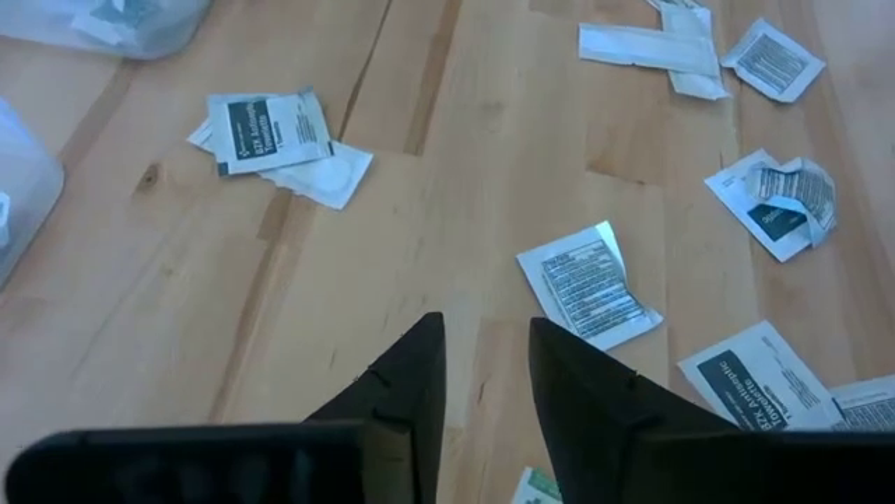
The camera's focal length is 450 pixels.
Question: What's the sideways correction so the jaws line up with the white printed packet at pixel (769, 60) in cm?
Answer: 19.6 cm right

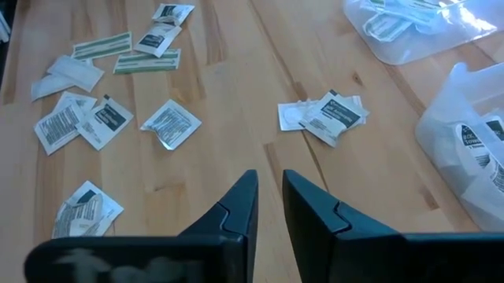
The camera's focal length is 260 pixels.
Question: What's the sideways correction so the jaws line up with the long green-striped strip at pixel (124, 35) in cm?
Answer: 19.3 cm left

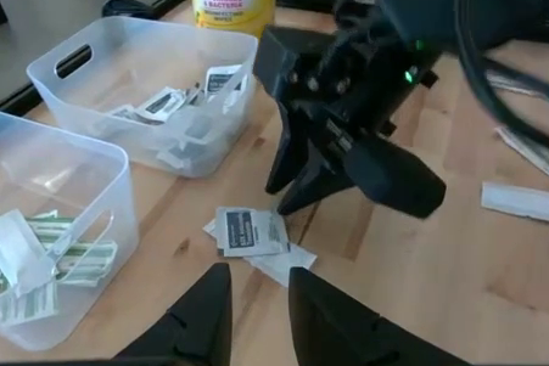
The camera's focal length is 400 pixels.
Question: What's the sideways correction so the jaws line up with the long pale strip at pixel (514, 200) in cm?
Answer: 23.0 cm right

